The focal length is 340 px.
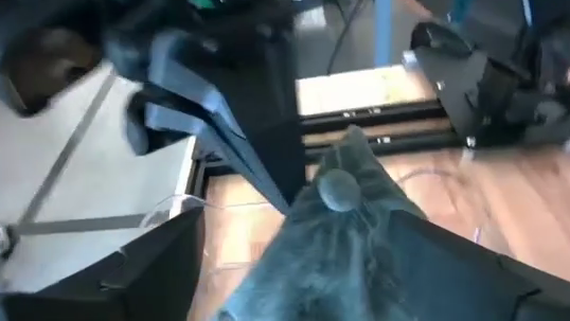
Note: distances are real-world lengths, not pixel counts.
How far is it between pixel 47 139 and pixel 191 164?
225.2cm

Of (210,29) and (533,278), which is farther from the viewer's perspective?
(210,29)

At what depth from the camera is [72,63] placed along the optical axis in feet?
0.475

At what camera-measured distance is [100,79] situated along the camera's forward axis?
262.1 cm

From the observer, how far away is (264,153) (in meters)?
0.137

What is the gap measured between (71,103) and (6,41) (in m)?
2.780

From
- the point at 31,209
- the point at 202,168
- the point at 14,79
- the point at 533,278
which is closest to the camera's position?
the point at 533,278

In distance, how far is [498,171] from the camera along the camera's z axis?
376 millimetres

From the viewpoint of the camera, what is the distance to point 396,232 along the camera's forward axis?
4.05 inches

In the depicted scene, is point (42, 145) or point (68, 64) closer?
point (68, 64)

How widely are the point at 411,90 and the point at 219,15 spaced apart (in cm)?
41.6

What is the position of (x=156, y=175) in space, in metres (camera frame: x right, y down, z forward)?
(-0.666, 0.077, 1.749)

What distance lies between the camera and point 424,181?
0.384 metres

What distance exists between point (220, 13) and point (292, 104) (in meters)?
0.045

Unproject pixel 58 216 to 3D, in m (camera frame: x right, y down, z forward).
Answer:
(-1.145, 0.284, 1.680)

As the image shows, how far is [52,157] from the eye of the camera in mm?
2035

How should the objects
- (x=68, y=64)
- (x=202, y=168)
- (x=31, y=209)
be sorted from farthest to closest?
(x=31, y=209)
(x=202, y=168)
(x=68, y=64)

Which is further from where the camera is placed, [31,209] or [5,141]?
[5,141]

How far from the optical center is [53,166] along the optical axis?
1969 millimetres

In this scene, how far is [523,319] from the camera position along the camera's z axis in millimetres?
59

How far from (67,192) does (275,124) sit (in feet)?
6.668

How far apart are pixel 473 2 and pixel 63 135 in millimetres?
2465

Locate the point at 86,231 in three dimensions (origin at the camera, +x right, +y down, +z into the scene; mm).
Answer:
(-944, 337, 1582)
